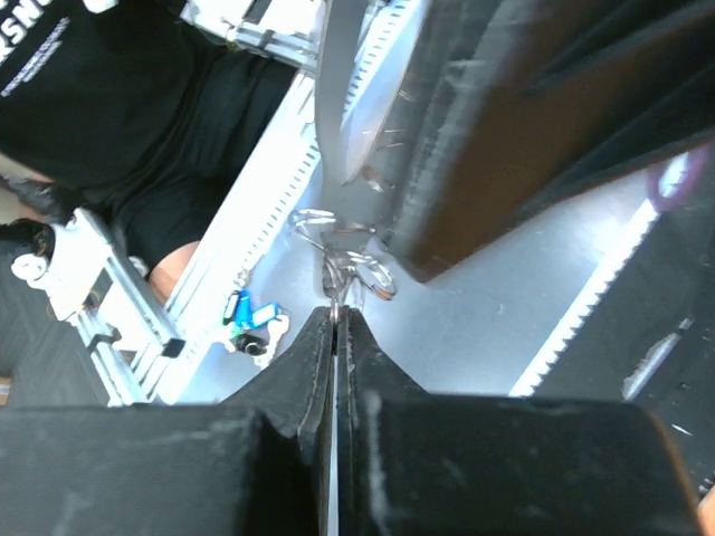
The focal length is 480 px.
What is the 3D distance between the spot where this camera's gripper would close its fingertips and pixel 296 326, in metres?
0.397

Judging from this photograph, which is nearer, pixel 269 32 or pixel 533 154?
pixel 533 154

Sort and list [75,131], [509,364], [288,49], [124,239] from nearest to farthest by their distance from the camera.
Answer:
[509,364] → [288,49] → [75,131] → [124,239]

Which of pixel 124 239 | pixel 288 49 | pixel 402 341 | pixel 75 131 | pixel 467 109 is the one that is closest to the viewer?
pixel 467 109

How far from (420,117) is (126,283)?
2.483 feet

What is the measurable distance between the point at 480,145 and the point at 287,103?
2.069ft

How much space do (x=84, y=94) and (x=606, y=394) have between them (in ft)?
2.509

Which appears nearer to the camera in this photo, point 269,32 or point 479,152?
point 479,152

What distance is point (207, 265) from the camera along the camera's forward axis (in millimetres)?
662

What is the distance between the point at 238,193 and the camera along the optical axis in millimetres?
661

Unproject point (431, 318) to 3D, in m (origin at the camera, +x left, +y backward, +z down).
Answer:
(-0.068, -0.448, 0.047)

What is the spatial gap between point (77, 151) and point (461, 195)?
2.737ft

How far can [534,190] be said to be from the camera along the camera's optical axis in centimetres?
7.8

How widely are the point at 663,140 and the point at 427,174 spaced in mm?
38

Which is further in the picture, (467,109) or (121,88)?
(121,88)

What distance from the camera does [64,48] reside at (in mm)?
641

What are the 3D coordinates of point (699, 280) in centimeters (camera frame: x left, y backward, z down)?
(-23.7, -34.1, 0.9)

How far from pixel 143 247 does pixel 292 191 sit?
0.394 meters

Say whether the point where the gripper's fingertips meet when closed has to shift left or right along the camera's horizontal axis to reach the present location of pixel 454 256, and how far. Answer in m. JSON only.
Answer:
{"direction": "right", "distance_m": 0.029}

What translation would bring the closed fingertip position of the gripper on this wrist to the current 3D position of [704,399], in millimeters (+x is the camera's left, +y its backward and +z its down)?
(-241, -175, 69)

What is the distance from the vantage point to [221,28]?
2.429 ft

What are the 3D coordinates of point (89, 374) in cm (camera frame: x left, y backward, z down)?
(133.8, -232.7, 53.4)

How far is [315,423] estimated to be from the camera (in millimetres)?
70

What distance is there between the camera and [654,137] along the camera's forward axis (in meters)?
0.077

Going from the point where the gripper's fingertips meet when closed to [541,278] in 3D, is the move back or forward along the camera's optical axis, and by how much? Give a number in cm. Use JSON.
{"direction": "forward", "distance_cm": 25.4}

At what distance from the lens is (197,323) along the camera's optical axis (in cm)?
63.9

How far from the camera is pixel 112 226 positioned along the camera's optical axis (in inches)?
36.35
